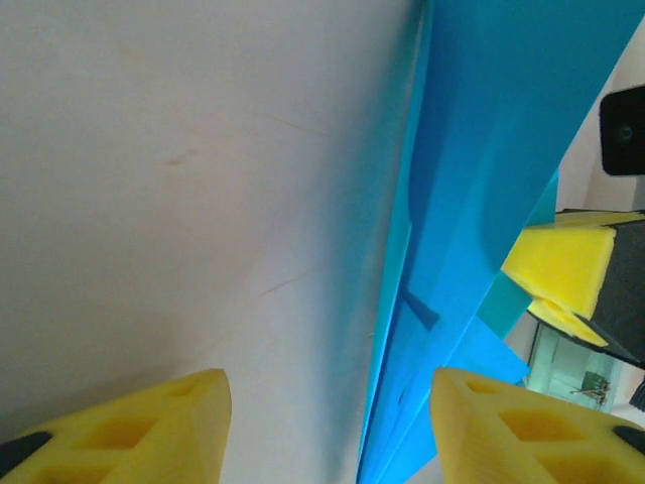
For this image, determine the depth of the surface at (240, 148).
A) 97 millimeters
B) 137 millimeters
=> A
What's the camera's distance to the surface at (549, 89)?
A) 382 millimeters
B) 64 millimeters
C) 116 millimeters
D) 211 millimeters
=> C
From this vantage point, how far off is the surface at (369, 74)?
A) 464 millimeters
B) 130 millimeters
C) 246 millimeters
=> B
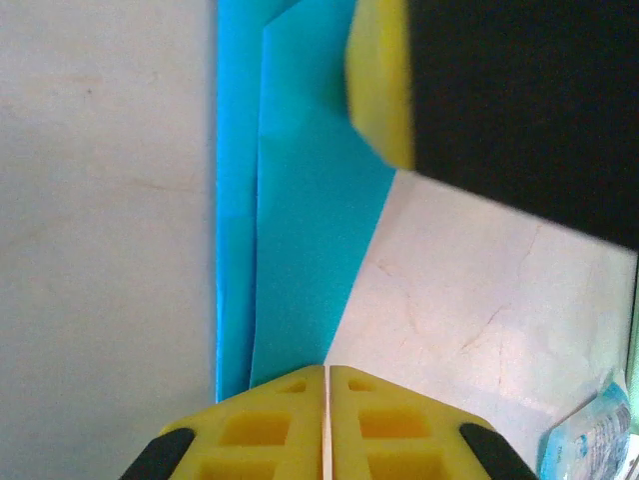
For this image, determine the depth of the surface at (162, 188).
A) 178 millimeters
B) 113 millimeters
C) 72 millimeters
=> C
What's the camera's distance to the surface at (414, 323)?
A) 131 millimeters
B) 50 millimeters
C) 81 millimeters
D) 31 millimeters
=> A
From this vantage point, how far off is the surface at (337, 123)?
A) 90 millimeters
B) 29 millimeters
C) 51 millimeters
D) 16 millimeters
=> A
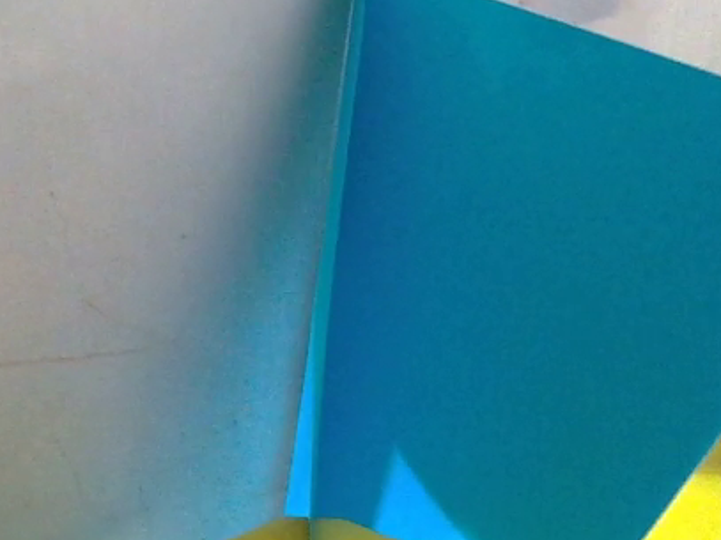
For this image, determine the depth of the surface at (133, 402).
A) 92 millimeters
B) 827 millimeters
C) 192 millimeters
D) 398 millimeters
=> A
What's the camera's distance to the surface at (704, 22)?
A) 288 millimeters
B) 458 millimeters
C) 728 millimeters
D) 181 millimeters
=> B
From this vantage point, how far off is the surface at (452, 321)?
A) 245 millimeters
B) 115 millimeters
C) 521 millimeters
D) 54 millimeters
=> B
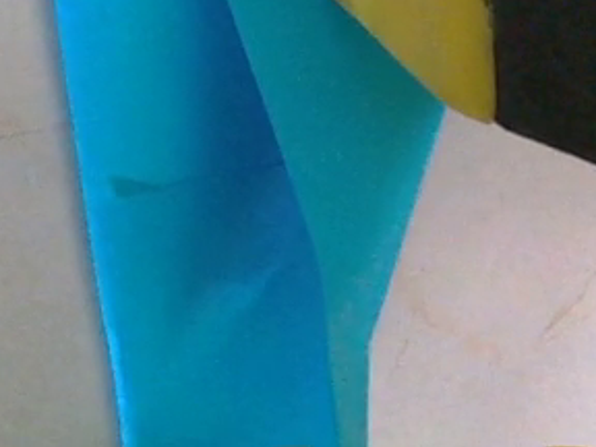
For this image, determine the depth of the surface at (106, 261).
A) 97 millimeters
B) 537 millimeters
C) 171 millimeters
D) 303 millimeters
=> A
What's the camera's distance to the surface at (537, 176)?
A) 265 millimeters
B) 149 millimeters
=> B
From this vantage point, how far off is the surface at (67, 243)?
A) 95 millimeters
B) 66 millimeters
C) 193 millimeters
D) 135 millimeters
=> A
